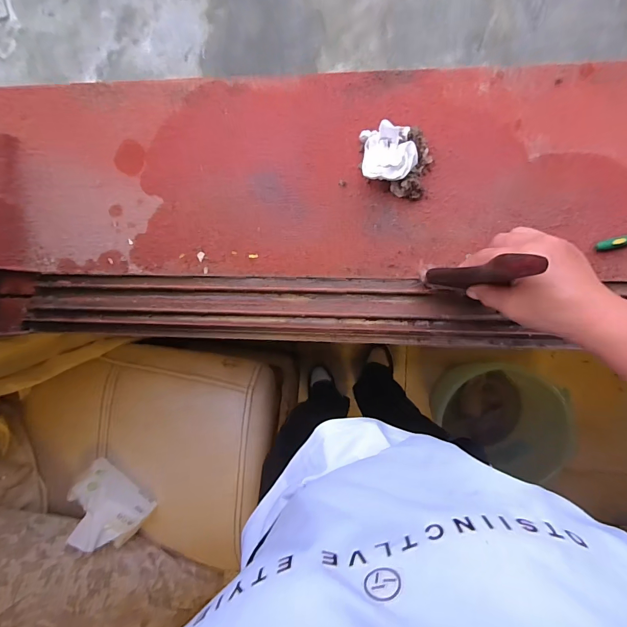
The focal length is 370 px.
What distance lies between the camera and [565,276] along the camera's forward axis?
0.295 m

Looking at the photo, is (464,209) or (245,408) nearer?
(464,209)

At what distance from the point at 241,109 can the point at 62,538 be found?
82.6cm

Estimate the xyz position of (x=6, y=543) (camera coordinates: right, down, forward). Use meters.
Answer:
(-0.538, 0.404, 0.652)

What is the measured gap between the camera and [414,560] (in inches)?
7.33

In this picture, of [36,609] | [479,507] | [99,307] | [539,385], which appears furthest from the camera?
[539,385]

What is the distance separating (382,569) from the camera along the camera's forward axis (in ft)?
0.615

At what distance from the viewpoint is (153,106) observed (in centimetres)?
49.2

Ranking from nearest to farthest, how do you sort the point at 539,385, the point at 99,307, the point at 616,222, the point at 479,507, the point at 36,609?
1. the point at 479,507
2. the point at 616,222
3. the point at 99,307
4. the point at 36,609
5. the point at 539,385

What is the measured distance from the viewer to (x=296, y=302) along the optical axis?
0.470m

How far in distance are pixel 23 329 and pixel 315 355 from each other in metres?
0.827

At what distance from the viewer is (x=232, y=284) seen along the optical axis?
0.483 m

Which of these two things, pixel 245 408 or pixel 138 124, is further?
pixel 245 408

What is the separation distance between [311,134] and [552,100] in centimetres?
28.5

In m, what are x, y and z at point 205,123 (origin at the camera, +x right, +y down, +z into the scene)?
(-0.139, -0.246, 0.494)

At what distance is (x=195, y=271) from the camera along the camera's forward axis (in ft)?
1.621

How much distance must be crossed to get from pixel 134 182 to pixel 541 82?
51.7 centimetres

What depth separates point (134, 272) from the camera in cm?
50.2

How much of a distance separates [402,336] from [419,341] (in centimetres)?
2.2

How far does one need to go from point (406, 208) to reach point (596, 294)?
0.232 m

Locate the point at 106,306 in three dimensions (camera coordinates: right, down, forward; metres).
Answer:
(-0.270, -0.008, 0.495)

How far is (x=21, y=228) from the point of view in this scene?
0.514 meters

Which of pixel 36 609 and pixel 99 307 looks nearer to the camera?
pixel 99 307
